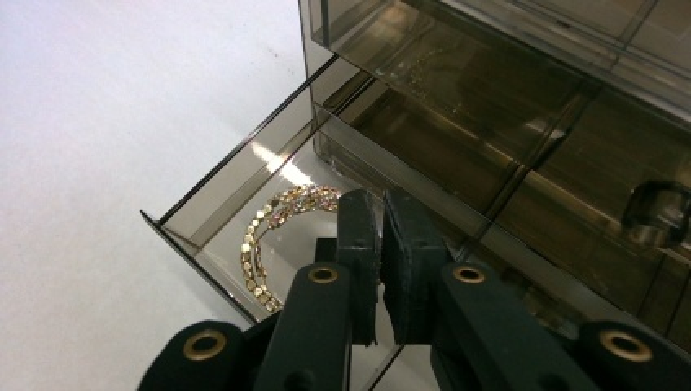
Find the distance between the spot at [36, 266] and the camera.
Looks like 15.5 cm.

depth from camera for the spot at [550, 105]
Around 7.7 cm.

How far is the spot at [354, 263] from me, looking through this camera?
The depth is 7.5 cm.

